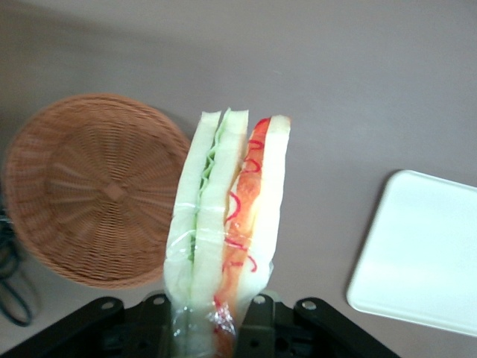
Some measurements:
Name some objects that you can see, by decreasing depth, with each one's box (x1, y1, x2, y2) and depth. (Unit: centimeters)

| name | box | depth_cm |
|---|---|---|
| white tray | [347, 171, 477, 336] | 51.2 |
| brown wicker basket | [4, 94, 189, 289] | 45.6 |

